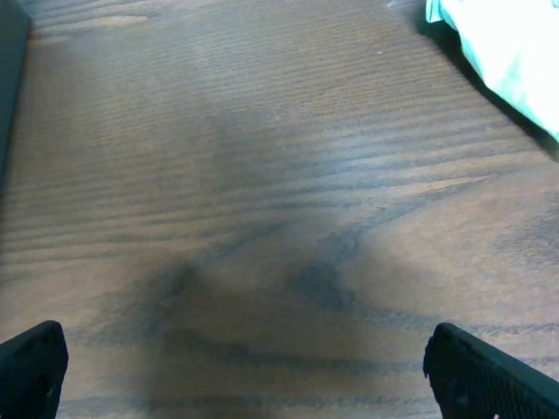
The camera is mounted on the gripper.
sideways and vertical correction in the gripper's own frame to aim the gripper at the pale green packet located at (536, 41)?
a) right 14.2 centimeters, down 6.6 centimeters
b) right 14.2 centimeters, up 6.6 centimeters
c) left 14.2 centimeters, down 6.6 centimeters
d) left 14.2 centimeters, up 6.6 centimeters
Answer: b
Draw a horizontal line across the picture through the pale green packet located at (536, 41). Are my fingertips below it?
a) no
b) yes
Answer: b
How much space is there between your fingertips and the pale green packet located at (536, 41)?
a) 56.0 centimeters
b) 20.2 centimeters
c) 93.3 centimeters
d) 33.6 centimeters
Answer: b
